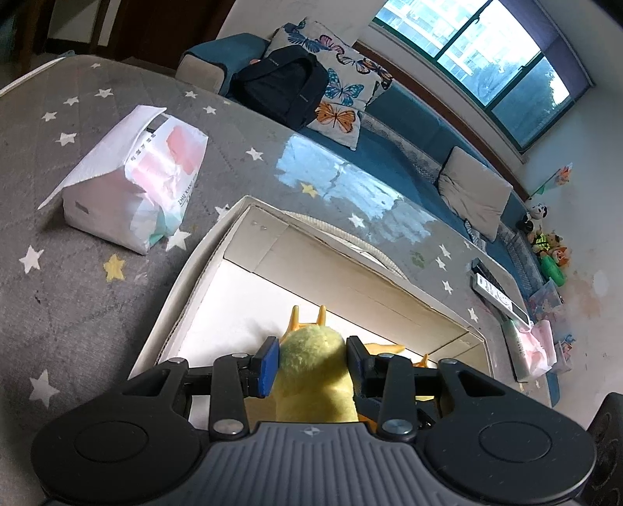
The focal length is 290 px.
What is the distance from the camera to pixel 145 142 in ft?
0.62

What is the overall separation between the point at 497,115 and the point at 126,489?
10.445ft

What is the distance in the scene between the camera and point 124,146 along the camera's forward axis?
141 millimetres

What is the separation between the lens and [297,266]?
234 millimetres

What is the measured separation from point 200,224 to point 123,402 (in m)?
0.21

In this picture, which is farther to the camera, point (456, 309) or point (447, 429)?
point (456, 309)

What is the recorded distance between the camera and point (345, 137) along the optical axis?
4.299 ft

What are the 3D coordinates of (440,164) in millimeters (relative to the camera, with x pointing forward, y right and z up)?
(1761, 883, 756)

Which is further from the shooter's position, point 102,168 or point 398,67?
point 398,67

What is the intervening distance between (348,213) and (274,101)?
914 mm

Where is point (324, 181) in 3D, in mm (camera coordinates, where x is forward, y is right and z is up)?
(395, 17, 131)

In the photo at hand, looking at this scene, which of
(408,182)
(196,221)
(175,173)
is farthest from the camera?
(408,182)

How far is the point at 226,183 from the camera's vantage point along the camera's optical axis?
0.959 ft

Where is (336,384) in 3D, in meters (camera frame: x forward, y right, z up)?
(0.139, 0.012, -0.056)

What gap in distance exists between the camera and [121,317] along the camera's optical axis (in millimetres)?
168

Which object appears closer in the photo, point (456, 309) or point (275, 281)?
point (275, 281)

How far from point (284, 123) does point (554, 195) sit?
94.16 inches

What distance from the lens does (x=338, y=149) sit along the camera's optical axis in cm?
126.6

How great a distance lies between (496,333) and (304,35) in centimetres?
155.2

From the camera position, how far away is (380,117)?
1.56 m

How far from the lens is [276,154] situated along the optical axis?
371 millimetres

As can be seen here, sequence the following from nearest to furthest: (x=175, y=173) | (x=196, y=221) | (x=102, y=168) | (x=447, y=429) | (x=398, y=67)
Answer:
(x=447, y=429) → (x=102, y=168) → (x=175, y=173) → (x=196, y=221) → (x=398, y=67)

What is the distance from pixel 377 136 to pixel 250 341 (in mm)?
1734
